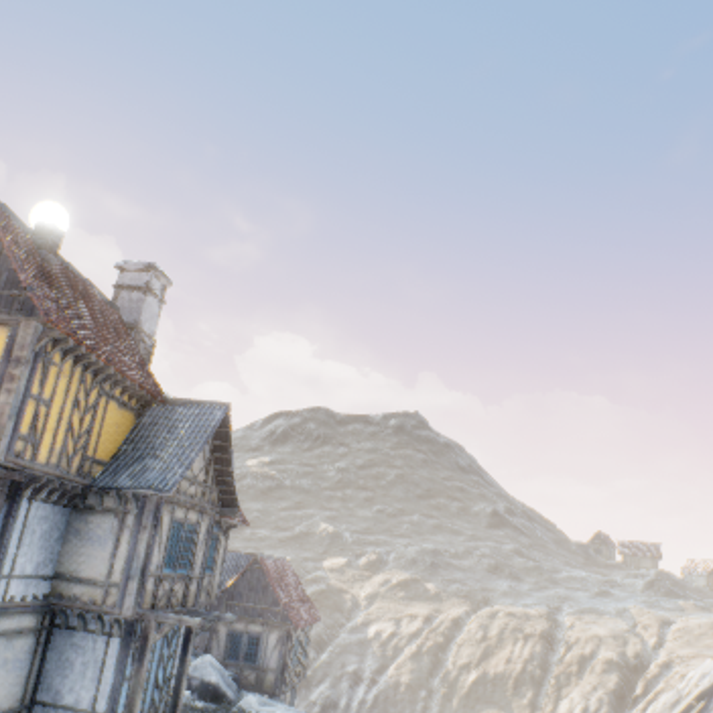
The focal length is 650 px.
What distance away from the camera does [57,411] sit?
15.1m

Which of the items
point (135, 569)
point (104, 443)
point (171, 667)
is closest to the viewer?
point (135, 569)

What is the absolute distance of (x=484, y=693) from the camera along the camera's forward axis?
54900 millimetres

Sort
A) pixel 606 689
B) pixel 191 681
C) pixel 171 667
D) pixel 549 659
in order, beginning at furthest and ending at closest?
pixel 549 659
pixel 606 689
pixel 191 681
pixel 171 667

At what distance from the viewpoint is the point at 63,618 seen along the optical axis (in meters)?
16.4

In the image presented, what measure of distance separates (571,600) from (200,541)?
71870mm

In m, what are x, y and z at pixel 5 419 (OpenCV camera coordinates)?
(-7.30, 1.34, 13.37)

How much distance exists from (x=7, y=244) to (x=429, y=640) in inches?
2329

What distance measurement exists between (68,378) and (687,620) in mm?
72842

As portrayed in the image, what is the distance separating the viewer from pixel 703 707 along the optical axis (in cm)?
4022

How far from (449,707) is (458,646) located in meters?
9.02

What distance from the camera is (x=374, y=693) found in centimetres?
5398

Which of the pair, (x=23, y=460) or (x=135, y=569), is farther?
(x=135, y=569)

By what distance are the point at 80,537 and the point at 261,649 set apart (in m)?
16.6

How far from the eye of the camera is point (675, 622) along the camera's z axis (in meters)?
69.7

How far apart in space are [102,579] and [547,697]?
161ft

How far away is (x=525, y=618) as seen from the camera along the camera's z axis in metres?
67.0

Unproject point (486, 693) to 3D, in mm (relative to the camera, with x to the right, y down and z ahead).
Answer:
(10961, 28722, 54933)

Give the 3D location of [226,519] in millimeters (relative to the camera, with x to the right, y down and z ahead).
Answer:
(-4759, 5979, 23556)

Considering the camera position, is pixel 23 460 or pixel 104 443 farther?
pixel 104 443

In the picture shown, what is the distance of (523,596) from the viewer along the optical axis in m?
78.4

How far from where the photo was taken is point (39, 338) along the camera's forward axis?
1412cm

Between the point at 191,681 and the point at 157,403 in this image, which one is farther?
the point at 191,681
